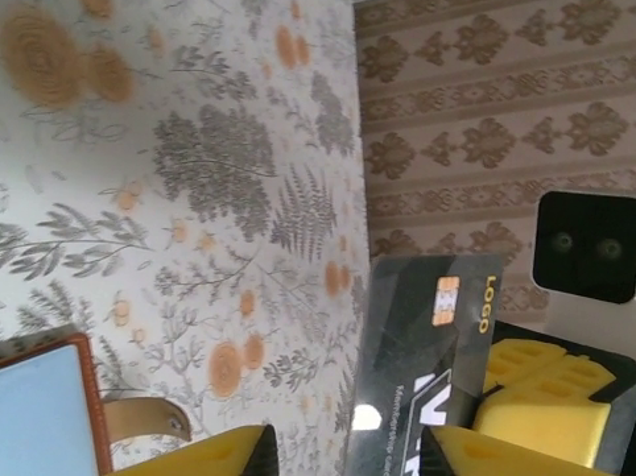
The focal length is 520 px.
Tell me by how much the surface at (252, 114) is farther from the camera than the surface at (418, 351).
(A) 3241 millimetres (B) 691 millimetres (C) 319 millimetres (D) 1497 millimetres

(C) 319 millimetres

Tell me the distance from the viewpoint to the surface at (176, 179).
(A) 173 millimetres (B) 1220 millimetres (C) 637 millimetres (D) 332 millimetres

(D) 332 millimetres

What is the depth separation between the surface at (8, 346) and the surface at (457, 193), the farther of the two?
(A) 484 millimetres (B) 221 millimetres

(A) 484 millimetres

